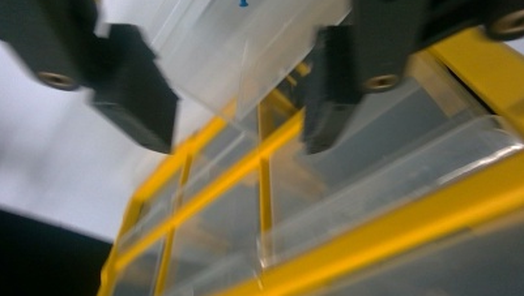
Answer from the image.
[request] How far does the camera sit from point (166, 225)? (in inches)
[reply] 10.5
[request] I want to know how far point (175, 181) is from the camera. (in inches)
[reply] 13.1
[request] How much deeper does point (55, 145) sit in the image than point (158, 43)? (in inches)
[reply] 3.2
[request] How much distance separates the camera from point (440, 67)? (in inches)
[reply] 5.1
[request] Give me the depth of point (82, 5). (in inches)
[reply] 2.5
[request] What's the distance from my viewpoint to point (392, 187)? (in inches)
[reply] 4.3
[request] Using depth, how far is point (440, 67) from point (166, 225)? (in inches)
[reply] 9.7
